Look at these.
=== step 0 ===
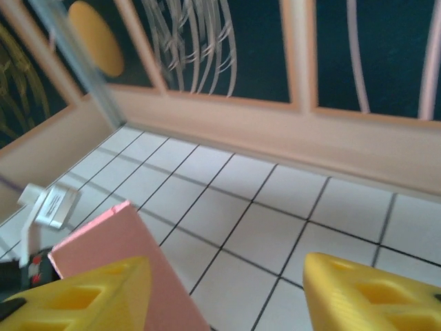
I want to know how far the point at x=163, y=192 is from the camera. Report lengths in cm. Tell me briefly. The point at x=163, y=192 sits 55.2 cm from the camera.
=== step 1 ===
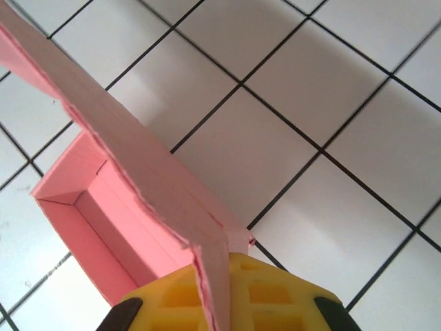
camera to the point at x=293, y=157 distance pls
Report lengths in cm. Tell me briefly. The range from the camera to the point at x=293, y=157 is 24.6 cm.
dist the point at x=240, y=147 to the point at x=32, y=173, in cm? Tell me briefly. Between the point at x=240, y=147 and the point at x=32, y=173, the distance is 20.6 cm.
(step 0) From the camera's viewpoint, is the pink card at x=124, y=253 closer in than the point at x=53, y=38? Yes.
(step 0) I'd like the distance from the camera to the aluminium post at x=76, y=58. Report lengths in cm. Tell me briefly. The camera is separated from the aluminium post at x=76, y=58 by 71.5 cm.
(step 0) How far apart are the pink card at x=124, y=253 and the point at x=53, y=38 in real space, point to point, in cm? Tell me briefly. The distance separating the pink card at x=124, y=253 and the point at x=53, y=38 is roughly 73.4 cm.
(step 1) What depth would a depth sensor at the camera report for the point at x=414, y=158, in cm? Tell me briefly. The point at x=414, y=158 has a depth from the camera of 23.5 cm.
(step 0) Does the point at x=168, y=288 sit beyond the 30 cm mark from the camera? No.
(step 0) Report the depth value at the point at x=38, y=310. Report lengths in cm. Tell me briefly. Looking through the camera, the point at x=38, y=310 is about 6.0 cm away.
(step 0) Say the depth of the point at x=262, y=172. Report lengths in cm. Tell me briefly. The camera is separated from the point at x=262, y=172 by 51.9 cm.
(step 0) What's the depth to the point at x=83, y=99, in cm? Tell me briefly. The camera is separated from the point at x=83, y=99 by 76.9 cm.
